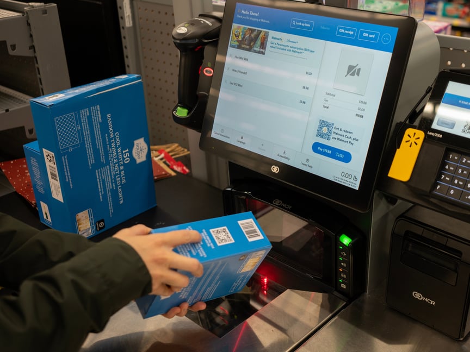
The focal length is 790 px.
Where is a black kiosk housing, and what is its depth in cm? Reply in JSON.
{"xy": [304, 125], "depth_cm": 126.7}
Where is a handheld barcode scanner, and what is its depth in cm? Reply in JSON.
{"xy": [192, 58], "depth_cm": 146.0}
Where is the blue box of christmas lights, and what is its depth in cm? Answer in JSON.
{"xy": [92, 156], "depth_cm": 144.9}
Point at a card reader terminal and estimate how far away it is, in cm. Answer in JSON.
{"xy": [469, 145], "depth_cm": 113.2}
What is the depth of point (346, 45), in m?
1.213
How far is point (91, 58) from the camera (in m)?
1.960
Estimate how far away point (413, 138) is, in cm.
117.5
